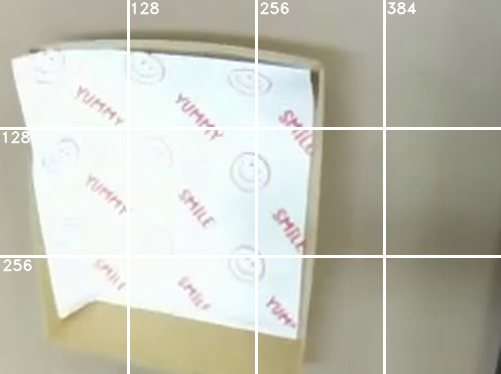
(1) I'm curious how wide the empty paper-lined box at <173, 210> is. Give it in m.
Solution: About 0.127 meters.
